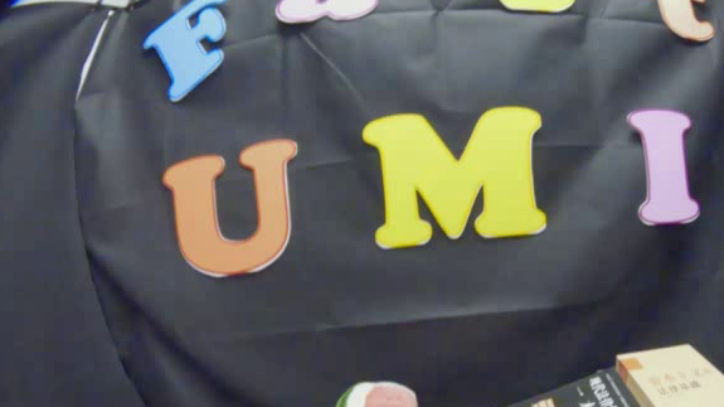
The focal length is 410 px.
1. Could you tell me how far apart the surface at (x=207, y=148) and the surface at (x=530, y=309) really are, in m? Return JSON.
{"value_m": 0.870}
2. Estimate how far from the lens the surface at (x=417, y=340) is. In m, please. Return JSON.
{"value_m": 0.813}
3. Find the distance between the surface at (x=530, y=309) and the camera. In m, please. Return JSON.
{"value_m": 0.773}
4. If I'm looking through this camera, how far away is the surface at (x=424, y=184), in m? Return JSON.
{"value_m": 0.827}
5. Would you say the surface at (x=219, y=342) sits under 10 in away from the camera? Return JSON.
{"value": false}
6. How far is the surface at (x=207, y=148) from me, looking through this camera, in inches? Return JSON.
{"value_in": 37.0}
